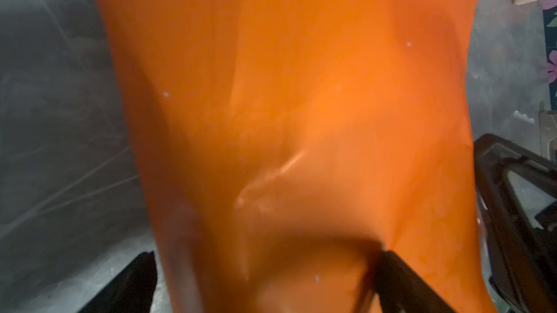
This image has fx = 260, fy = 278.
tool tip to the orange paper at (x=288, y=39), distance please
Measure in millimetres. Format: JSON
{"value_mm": 76}
